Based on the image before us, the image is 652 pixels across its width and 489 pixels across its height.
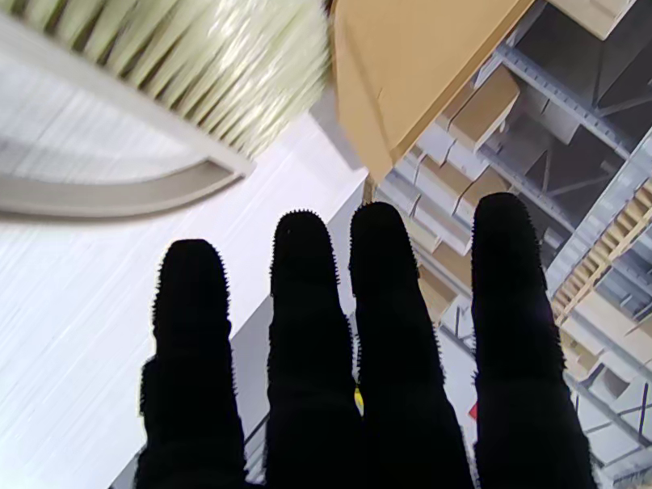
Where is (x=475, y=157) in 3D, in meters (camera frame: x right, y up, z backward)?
(0.210, 0.123, -0.611)

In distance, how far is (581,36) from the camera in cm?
55.2

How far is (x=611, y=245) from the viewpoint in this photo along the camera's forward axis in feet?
1.814

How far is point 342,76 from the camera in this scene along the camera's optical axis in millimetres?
246

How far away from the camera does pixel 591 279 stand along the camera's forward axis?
0.564 meters

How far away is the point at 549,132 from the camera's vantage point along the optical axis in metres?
0.572

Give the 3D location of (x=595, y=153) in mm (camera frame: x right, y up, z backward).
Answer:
(346, 118, -555)

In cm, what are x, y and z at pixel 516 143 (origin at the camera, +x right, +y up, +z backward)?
(25.8, 13.7, -58.8)

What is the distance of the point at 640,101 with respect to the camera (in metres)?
0.532

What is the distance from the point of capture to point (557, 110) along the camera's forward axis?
56.8 cm

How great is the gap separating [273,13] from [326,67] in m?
0.061

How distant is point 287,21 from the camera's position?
20.0cm

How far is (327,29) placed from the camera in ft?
0.733

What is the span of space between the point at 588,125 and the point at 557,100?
0.051 m
